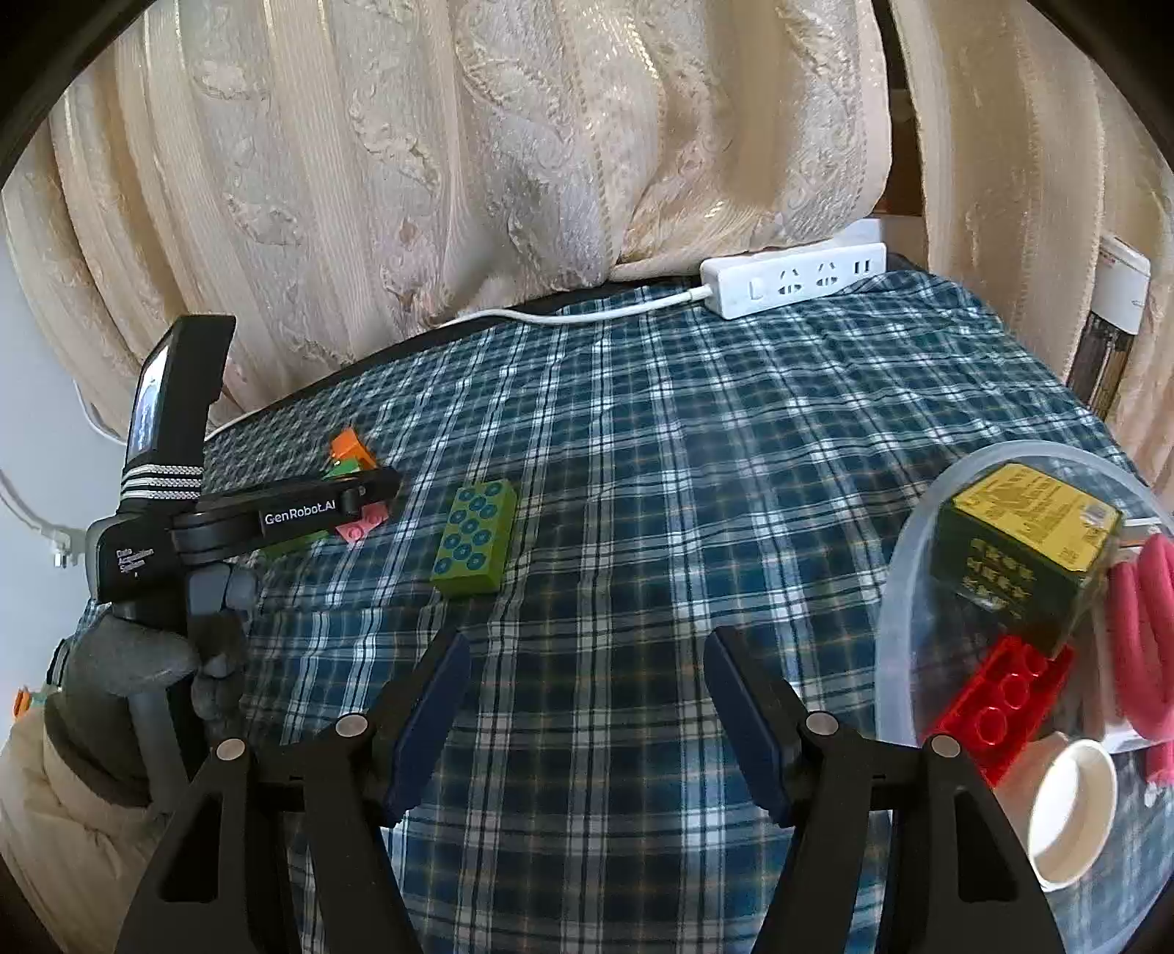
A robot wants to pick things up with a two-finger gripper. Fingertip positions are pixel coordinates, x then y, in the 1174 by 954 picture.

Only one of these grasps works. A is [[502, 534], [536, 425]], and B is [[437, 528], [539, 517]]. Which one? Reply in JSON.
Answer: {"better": "B", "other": "finger_hits_object"}

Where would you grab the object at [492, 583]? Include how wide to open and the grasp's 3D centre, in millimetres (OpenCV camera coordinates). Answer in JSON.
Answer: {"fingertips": [[435, 546], [529, 534]], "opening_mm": 52, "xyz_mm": [-54, 12, 218]}

